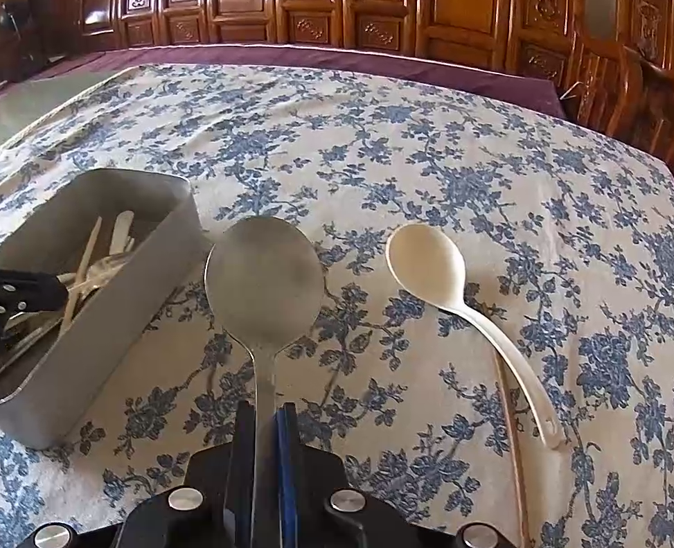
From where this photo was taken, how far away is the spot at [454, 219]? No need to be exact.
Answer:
0.35 m
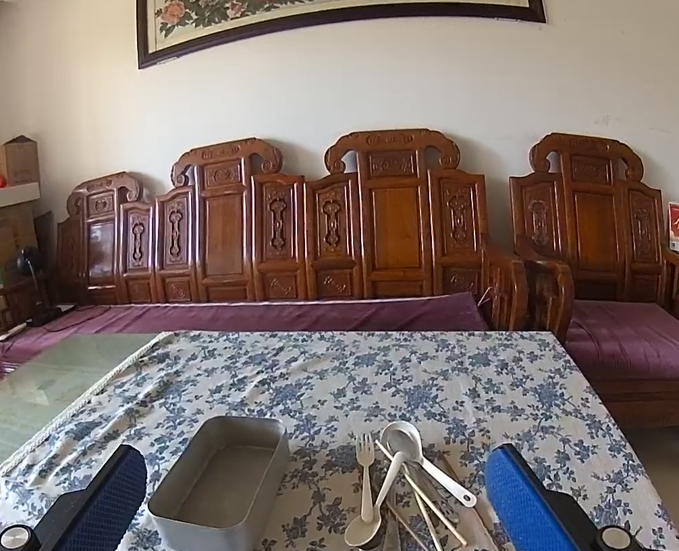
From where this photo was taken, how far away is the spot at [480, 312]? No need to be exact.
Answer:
1.39 m
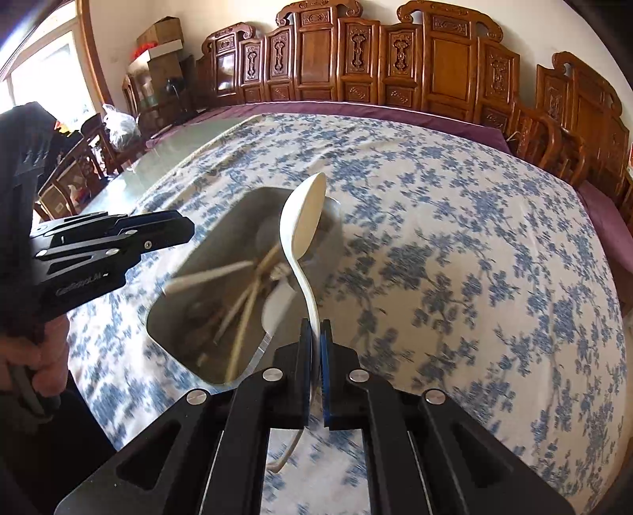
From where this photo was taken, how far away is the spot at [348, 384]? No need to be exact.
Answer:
0.08 m
